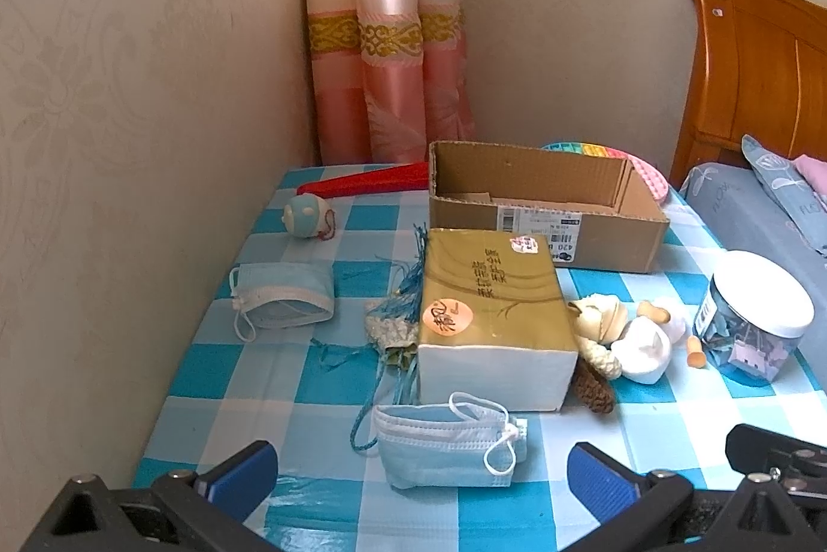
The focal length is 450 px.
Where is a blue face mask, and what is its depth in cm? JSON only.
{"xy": [466, 441], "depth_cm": 23.2}
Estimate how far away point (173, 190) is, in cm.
30.4
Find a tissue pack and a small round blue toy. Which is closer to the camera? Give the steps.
Tissue pack: pixel (496, 338), depth ≈ 25.5 cm
Small round blue toy: pixel (306, 217), depth ≈ 41.9 cm
Depths: 25.5 < 41.9
Closer to the camera: tissue pack
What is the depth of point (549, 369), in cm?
26.0
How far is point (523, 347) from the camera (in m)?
0.251
